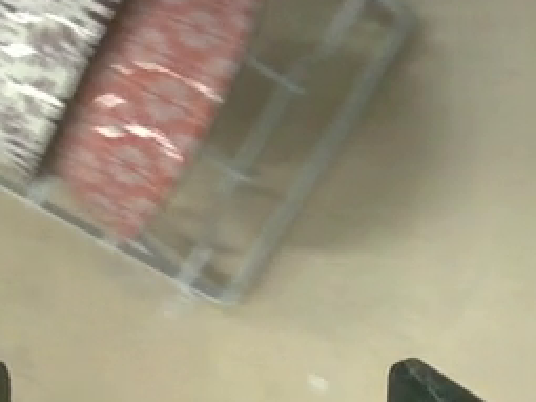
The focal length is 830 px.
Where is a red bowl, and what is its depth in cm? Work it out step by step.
Pixel: (143, 106)
Edges: (94, 58), (213, 122)
Span in the image = sqrt((213 - 94)**2 + (122 - 58)**2) = 135 px
Actual span ~ 4.5 cm
Depth = focal length * actual span / span in the image = 830 * 4.5 / 135 = 27.7 cm
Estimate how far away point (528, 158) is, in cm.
33.0
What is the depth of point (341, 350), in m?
0.38
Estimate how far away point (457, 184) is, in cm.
34.7
